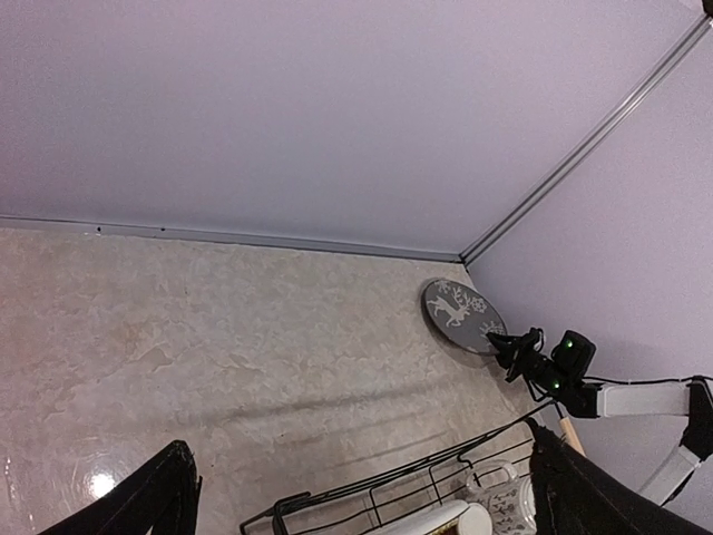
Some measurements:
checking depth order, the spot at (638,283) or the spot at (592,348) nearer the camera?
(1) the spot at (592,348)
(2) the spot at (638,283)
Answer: (1)
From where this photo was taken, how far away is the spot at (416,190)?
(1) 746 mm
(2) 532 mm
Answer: (1)
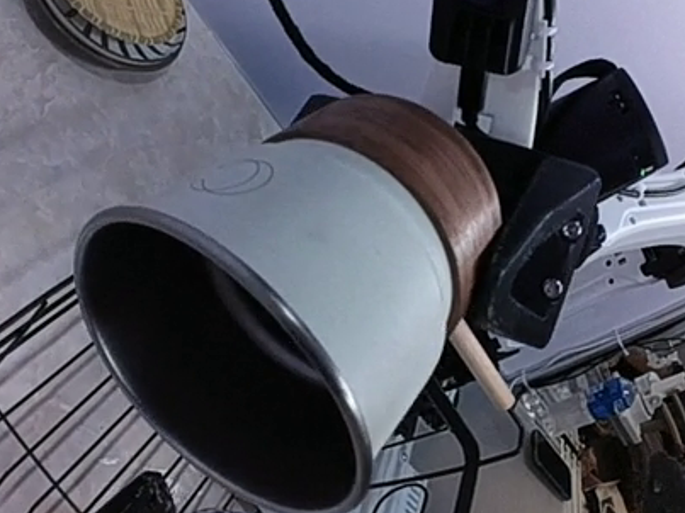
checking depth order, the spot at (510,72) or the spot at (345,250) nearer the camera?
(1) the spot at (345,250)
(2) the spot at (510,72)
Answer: (1)
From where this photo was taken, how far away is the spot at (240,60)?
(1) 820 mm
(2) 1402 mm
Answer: (1)
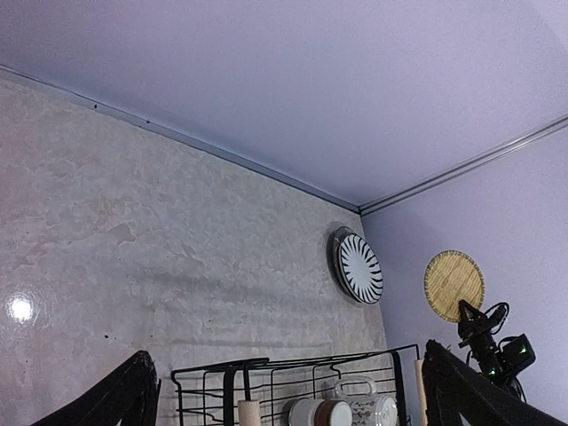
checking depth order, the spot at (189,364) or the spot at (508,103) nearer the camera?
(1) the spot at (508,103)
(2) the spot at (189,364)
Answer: (2)
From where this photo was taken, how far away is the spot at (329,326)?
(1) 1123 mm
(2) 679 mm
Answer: (2)
